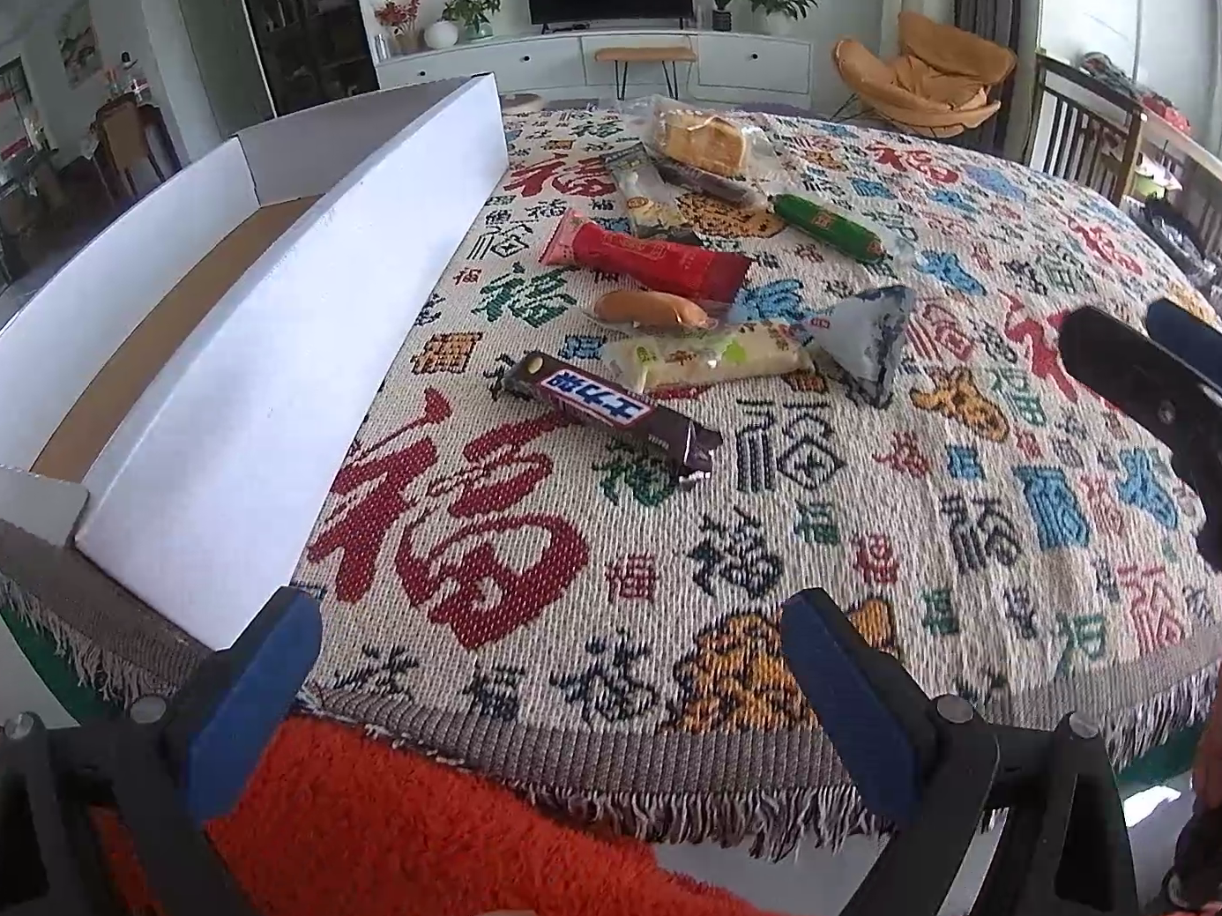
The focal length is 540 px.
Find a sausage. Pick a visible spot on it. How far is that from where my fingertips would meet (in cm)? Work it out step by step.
Where the fingertips would meet: pixel (547, 577), depth ≈ 13.1 cm
Sausage: pixel (650, 309), depth ≈ 26.5 cm
Ahead = object depth - fingertip depth = 26.5 - 13.1 = 13.4 cm
Right of the fingertips ≈ 5.1 cm
Down from the fingertips ≈ -9.9 cm
Total distance = √(ahead² + right² + down²) = √(13.4² + 5.1² + (-9.9)²) = 17.4 cm
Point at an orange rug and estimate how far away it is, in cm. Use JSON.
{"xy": [453, 824], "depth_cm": 11.3}
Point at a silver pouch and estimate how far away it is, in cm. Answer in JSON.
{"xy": [866, 341], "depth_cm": 22.4}
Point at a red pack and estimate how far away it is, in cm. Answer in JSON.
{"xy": [642, 256], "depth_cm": 29.5}
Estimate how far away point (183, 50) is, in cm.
262.9
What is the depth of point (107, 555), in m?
0.112
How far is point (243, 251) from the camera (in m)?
0.441
